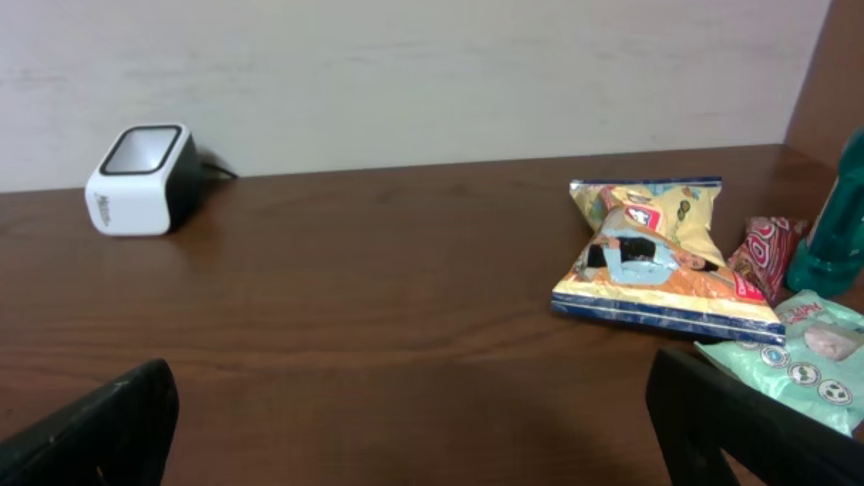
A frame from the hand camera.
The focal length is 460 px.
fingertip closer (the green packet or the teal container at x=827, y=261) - the green packet
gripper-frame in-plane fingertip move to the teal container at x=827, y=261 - right: 31.7 cm / down: 9.3 cm
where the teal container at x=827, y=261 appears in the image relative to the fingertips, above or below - above
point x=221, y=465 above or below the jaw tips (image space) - below
